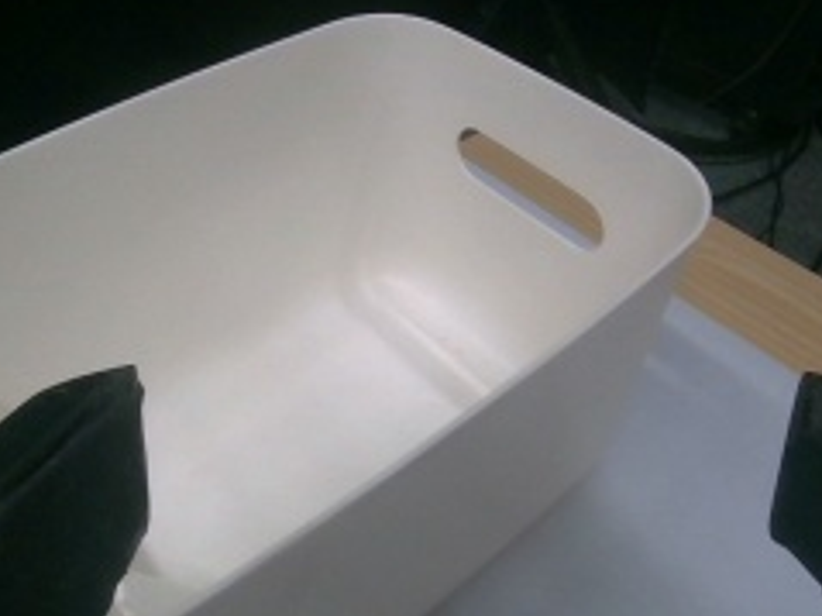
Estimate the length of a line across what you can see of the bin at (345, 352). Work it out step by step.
Physical size: about 22.0 cm
Edges: (80, 120), (451, 589)
Size in the image = sqrt((451 - 80)^2 + (589 - 120)^2) = 598 px
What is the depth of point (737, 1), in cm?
125.4
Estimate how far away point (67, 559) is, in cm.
7.3
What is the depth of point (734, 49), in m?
1.310
